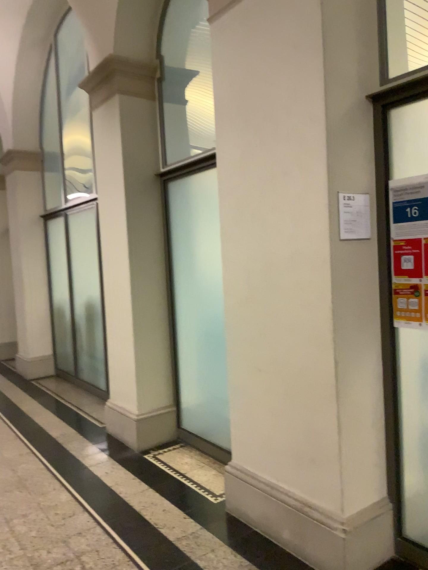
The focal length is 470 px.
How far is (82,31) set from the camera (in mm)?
3887

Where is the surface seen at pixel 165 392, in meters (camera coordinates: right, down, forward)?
(-0.40, 0.93, 3.92)

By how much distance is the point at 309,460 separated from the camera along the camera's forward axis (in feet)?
7.43

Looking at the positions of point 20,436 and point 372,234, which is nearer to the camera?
point 372,234

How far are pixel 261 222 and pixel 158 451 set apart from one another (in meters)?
2.17

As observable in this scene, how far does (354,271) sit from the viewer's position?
2164 mm

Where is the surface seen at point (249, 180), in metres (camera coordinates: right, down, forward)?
(0.19, -0.52, 2.49)

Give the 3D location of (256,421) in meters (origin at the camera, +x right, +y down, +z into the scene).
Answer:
(0.24, 0.77, 2.59)

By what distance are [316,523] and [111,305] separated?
2.46 metres

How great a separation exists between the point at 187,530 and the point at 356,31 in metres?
2.67

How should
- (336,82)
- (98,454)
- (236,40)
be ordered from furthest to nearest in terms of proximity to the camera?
(98,454), (236,40), (336,82)

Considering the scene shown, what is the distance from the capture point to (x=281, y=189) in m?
2.31

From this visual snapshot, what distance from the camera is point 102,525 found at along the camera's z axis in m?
2.67

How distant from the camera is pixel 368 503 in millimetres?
2191

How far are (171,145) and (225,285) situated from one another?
1769 millimetres

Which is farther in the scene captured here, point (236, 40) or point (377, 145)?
point (236, 40)

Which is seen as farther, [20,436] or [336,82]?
[20,436]

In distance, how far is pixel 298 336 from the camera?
2.29m

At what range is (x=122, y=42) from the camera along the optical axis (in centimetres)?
377

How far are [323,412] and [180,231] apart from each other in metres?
2.22

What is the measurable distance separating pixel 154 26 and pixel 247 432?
3.14 metres

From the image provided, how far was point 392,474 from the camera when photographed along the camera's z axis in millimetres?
2270

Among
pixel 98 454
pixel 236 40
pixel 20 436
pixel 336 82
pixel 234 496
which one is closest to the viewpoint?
pixel 336 82
